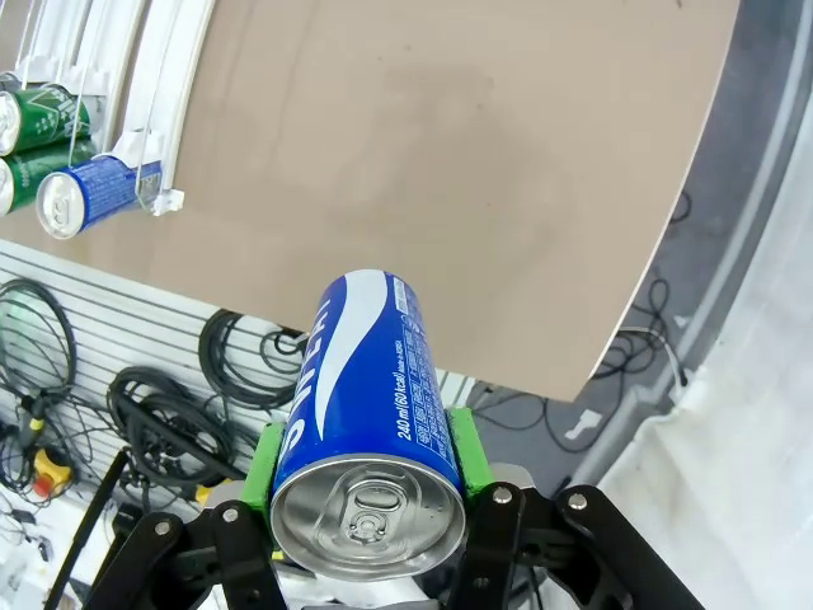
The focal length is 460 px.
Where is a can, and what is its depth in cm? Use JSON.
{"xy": [365, 498], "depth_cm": 10.5}
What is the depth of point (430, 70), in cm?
36.6
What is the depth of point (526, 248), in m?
0.438
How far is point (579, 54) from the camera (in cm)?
35.8
